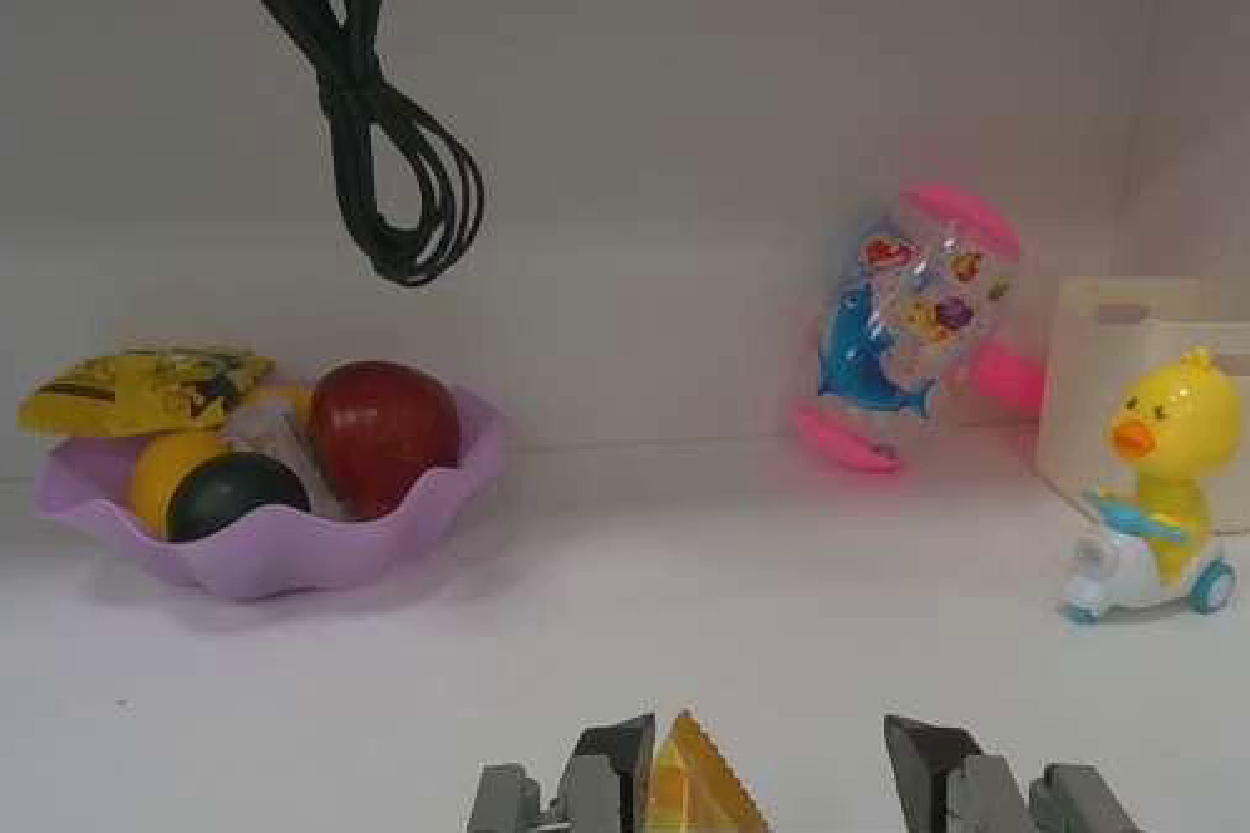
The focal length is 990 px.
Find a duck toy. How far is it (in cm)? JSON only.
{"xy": [1153, 553], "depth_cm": 44.2}
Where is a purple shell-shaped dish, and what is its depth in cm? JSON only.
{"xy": [272, 553], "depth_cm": 42.0}
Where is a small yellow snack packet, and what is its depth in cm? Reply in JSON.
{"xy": [126, 392], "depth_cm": 48.6}
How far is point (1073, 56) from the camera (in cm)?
60.9
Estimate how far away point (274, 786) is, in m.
0.340
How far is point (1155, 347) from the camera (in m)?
0.488
